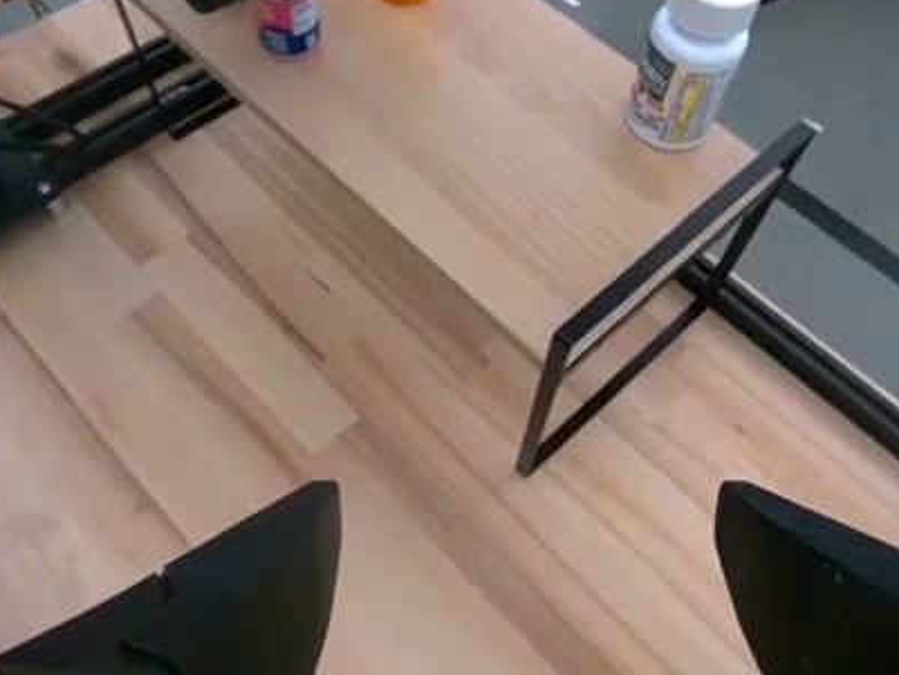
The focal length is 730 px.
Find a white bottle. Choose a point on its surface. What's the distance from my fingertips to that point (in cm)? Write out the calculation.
Where the fingertips would meet: pixel (539, 507), depth ≈ 10.9 cm
White bottle: pixel (700, 34), depth ≈ 36.3 cm
Forward = object depth - fingertip depth = 36.3 - 10.9 = 25.4 cm
Right of the fingertips ≈ 10.6 cm
Down from the fingertips ≈ -19.3 cm
Straight-line distance = √(forward² + right² + down²) = √(25.4² + 10.6² + (-19.3)²) = 33.6 cm
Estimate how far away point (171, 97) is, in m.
0.60
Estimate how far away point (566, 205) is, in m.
0.40
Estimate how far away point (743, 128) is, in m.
1.78
